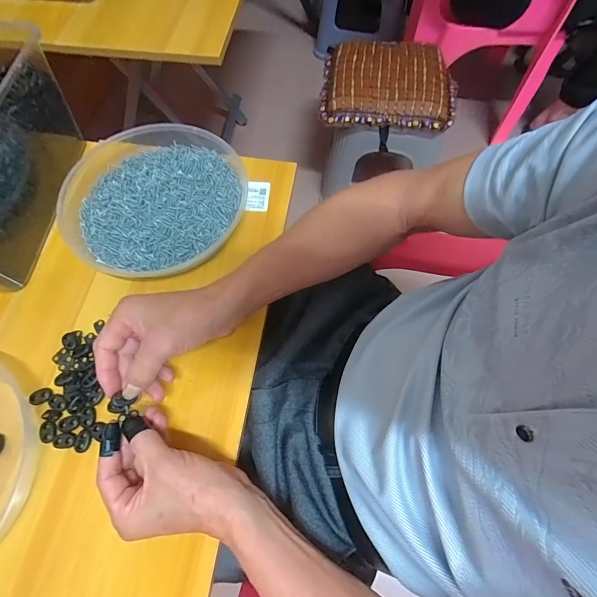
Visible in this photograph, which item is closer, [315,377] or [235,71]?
[315,377]

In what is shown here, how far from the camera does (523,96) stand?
108.1 cm

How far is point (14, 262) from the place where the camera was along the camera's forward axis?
408mm

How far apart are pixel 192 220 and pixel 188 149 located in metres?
0.117

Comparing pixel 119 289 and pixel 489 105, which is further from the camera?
pixel 489 105

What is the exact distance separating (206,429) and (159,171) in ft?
1.114

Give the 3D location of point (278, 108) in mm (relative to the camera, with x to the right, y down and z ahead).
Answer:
(-68, -654, 1213)

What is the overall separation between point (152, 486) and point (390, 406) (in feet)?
0.685

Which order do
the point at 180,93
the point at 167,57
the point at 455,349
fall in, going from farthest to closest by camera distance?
the point at 180,93, the point at 167,57, the point at 455,349

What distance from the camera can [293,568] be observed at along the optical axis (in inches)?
10.80

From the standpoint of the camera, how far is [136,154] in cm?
49.4

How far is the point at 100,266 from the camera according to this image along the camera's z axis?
0.398m

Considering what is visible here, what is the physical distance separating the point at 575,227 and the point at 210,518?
33.2 centimetres

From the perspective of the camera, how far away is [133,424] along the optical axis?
30.8 centimetres

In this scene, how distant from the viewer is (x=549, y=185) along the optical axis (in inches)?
10.04

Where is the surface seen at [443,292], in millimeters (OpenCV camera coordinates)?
(148, -6, 359)

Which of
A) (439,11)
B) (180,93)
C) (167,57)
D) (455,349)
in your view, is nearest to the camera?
(455,349)

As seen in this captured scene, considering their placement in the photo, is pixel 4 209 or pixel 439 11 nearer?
pixel 4 209

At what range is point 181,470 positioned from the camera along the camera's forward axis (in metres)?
0.279

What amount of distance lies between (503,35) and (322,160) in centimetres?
58.3

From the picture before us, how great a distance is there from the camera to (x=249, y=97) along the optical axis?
46.34 inches

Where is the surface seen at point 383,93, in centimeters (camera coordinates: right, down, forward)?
(19.5, -46.7, 80.2)
